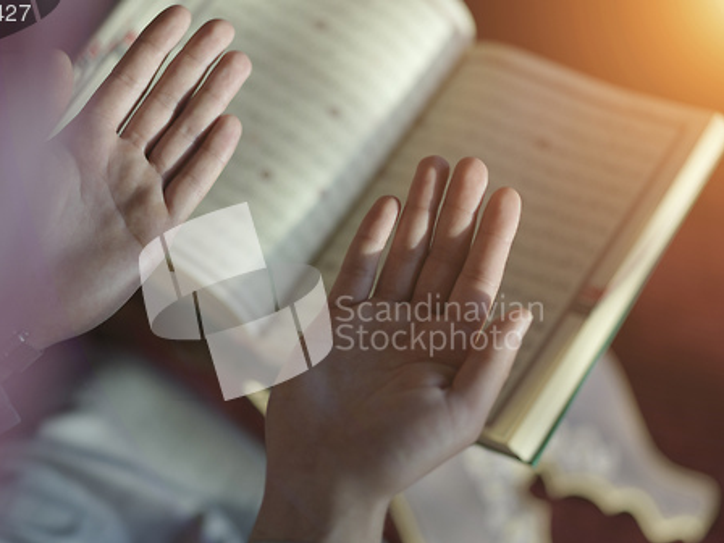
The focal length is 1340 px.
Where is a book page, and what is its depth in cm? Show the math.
Position in the image: (551, 170)
Endpoints: (393, 157), (665, 186)
Size in the image = √((665 - 393)² + (186 - 157)²) = 274 px
Physical size ≈ 14.5 cm
Depth = focal length · physical size / size in the image = 1340 · 14.5 / 274 = 70.9 cm
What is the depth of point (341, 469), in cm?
57.4
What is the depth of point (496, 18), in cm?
85.2
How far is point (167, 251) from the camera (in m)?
0.646
